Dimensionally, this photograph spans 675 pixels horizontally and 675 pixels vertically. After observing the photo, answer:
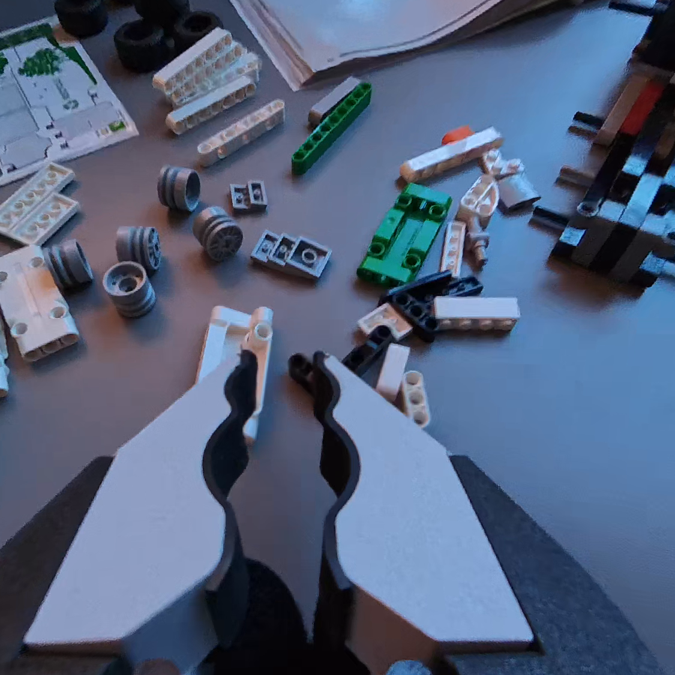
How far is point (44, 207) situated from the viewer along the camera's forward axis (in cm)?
23.4

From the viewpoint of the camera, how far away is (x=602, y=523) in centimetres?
16.3

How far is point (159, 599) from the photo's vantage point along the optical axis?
0.061 meters

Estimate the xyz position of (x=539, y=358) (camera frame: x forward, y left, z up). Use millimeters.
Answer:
(200, -77, -10)

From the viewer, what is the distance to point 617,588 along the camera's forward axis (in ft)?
0.495

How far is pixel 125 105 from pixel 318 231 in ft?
0.480

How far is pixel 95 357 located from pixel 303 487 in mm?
102

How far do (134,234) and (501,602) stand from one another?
19.6cm

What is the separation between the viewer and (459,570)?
2.78 inches

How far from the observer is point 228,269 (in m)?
0.220

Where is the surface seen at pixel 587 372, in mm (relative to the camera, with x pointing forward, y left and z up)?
(197, -94, -16)

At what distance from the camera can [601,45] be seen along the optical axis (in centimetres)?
32.5

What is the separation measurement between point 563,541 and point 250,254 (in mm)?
165

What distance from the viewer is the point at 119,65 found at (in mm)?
307

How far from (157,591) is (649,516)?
0.166 meters

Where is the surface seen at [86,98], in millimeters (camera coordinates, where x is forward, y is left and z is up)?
(287, 147, 134)

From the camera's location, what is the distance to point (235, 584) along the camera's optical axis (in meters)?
0.069
